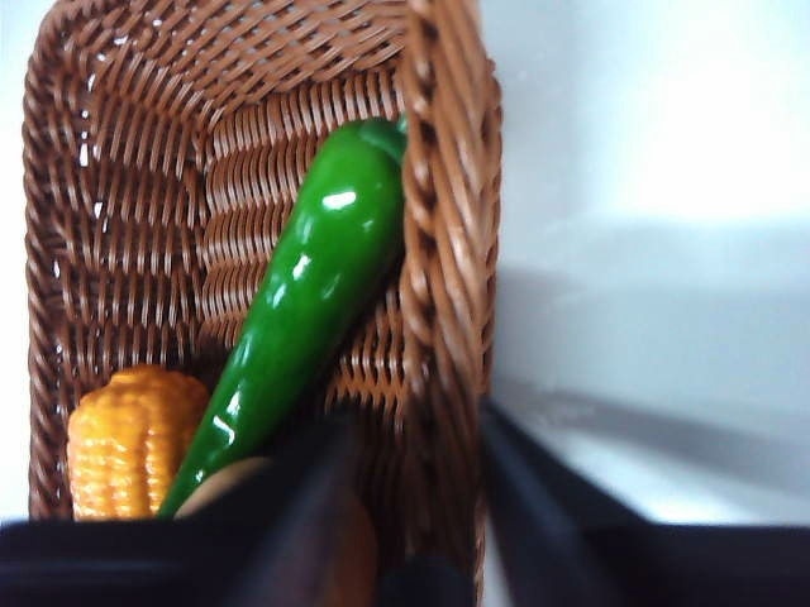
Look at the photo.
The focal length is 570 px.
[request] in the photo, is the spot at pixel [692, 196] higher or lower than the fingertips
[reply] higher
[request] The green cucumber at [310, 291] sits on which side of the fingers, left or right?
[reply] left
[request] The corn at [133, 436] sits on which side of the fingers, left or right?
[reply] left
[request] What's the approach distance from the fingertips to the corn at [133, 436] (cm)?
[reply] 5.0 cm
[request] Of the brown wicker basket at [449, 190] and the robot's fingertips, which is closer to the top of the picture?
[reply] the brown wicker basket at [449, 190]
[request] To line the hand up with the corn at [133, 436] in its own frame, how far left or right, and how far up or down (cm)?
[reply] left: 9.5 cm, down: 4.1 cm
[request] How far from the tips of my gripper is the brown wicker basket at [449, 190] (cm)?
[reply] 5.4 cm
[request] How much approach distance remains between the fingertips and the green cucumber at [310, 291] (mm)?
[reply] 36 mm
